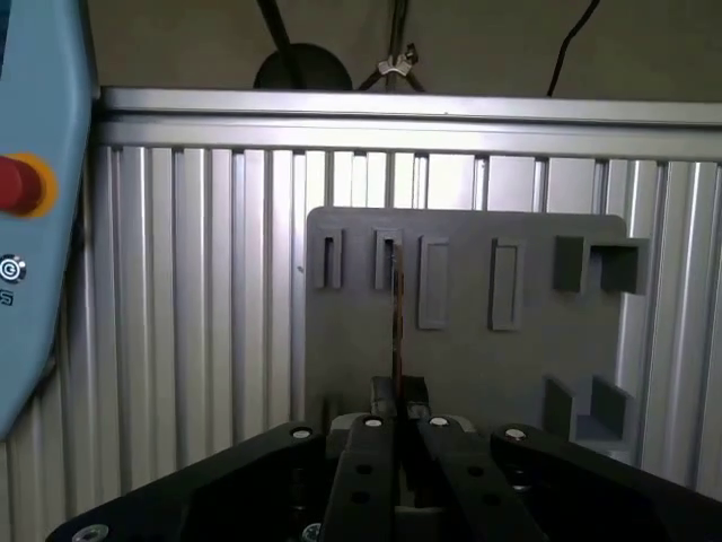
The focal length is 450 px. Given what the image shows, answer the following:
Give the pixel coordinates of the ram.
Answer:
[397, 304]

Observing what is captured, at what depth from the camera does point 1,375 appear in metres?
0.267

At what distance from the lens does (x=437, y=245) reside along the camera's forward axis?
279mm

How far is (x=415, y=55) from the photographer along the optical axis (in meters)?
0.751

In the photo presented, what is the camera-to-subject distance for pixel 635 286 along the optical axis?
0.254 metres

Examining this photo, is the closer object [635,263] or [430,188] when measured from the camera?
[635,263]

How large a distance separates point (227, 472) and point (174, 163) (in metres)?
0.249

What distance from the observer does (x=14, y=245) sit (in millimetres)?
256

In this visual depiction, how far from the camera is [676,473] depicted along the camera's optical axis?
30.8 cm

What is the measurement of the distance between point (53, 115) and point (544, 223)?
0.297 m

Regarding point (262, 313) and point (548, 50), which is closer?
point (262, 313)

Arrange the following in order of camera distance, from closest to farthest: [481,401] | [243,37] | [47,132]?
[47,132], [481,401], [243,37]

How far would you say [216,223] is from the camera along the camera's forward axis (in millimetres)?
294

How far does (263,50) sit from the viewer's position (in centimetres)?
105.0

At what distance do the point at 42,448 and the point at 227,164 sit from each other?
0.237 meters

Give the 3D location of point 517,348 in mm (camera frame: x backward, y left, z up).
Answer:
(-293, -102, -48)

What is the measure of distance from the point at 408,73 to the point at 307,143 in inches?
21.69

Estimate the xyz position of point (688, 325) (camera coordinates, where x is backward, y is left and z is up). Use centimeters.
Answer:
(-29.9, -22.2, -3.4)
